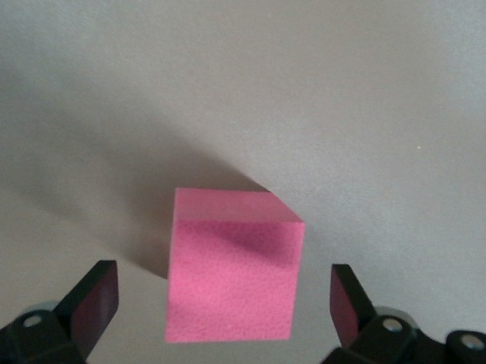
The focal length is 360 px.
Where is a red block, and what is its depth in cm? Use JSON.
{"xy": [232, 277], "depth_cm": 15.9}
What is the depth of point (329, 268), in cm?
23.9
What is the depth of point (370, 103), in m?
0.230
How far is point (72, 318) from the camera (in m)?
0.114
